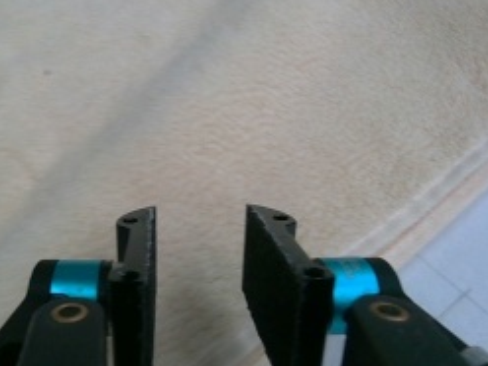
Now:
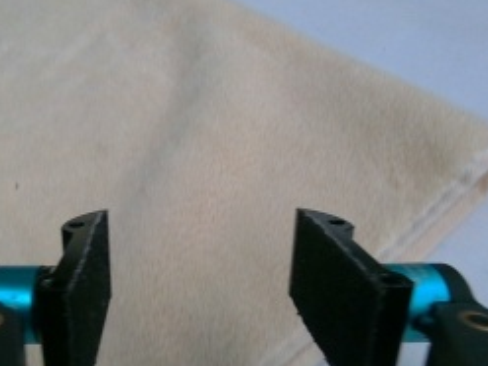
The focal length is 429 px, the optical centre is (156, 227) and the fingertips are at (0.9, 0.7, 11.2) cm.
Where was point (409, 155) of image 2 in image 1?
out of view
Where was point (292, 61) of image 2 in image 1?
out of view
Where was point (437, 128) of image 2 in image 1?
out of view
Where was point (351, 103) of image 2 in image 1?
[430, 0]
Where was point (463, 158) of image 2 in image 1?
out of view
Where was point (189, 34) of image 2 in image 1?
out of view
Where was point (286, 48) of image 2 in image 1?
out of view
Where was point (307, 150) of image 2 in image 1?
[379, 50]
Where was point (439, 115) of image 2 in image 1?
out of view
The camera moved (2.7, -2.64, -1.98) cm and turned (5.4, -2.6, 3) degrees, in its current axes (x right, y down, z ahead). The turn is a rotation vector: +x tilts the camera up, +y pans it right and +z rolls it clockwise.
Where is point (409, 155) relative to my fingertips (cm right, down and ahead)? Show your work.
In image 1: out of view, so can't triangulate
Estimated depth: about 17.9 cm
Right of the camera = (x - centre x) * depth / focal length = (409 - 156) * 17.9 / 429 = 10.6 cm
Down from the camera = (y - centre y) * depth / focal length = (155 - 227) * 17.9 / 429 = -3.0 cm
Offset = (right, down, depth) - fingertips = (10.6, -3.0, 17.9) - (0.9, 0.7, 11.2) = (9.7, -3.7, 6.7) cm
Between the fingers? no
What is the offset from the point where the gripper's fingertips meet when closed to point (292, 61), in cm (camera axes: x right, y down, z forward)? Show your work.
In image 1: out of view, so can't triangulate
Estimated depth: about 22.7 cm
Right of the camera = (x - centre x) * depth / focal length = (292 - 156) * 22.7 / 429 = 7.2 cm
Down from the camera = (y - centre y) * depth / focal length = (61 - 227) * 22.7 / 429 = -8.8 cm
Offset = (right, down, depth) - fingertips = (7.2, -8.8, 22.7) - (0.9, 0.7, 11.2) = (6.3, -9.5, 11.5) cm
Between the fingers? no
